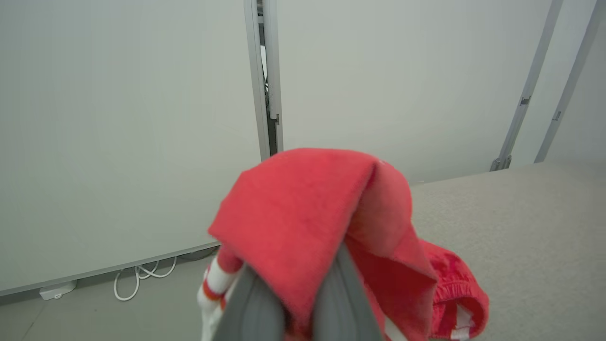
1. Which lies at a shorter distance from the camera: the spot at pixel (175, 276) or the plain red garment at (454, 294)?
plain red garment at (454, 294)
2. How far does the spot at pixel (175, 276) sit from the plain red garment at (454, 294)? Report lengths in cm. A rough figure will do.
84
3. Say the depth of the spot at pixel (483, 316). Report lengths in cm. A rough figure will do.
22
4. What's the depth to the spot at pixel (191, 183)? Report lengths in cm. A rough figure will do.
69
5. How far back from the lens is the spot at pixel (289, 77)? Report lengths in cm. A rough figure will do.
65
6. I'd like to know which is nearer the camera: the spot at pixel (184, 326) or the spot at pixel (450, 83).
spot at pixel (184, 326)
7. camera to the spot at pixel (317, 76) distance pls
Report lengths in cm. A rough figure will do.
67
